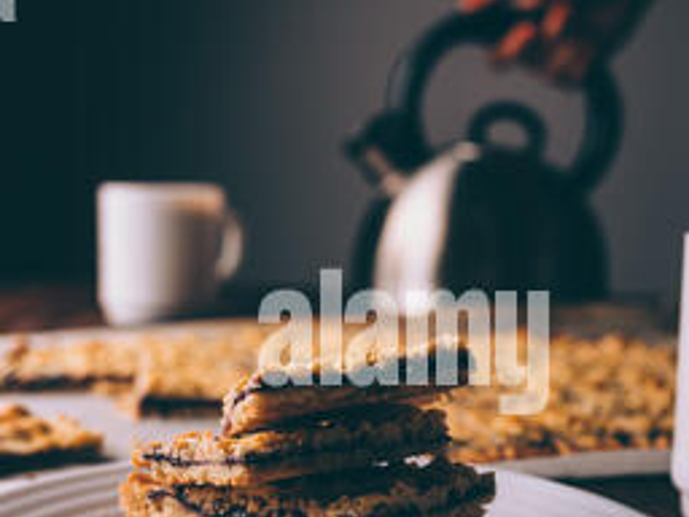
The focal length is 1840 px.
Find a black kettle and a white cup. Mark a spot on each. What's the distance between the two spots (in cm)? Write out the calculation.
Black kettle: pixel (480, 187), depth ≈ 134.0 cm
White cup: pixel (162, 249), depth ≈ 136.9 cm
Difference in the image plane ≈ 23.8 cm
Depth difference = 136.9 - 134.0 = 2.9 cm
Total distance = √(difference in the image plane² + depth difference²) = √(23.8² + 2.9²) = 24.0 cm
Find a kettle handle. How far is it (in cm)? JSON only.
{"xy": [488, 36], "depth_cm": 139.0}
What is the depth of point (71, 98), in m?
1.840
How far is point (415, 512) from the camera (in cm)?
81.5
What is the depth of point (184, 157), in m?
1.899
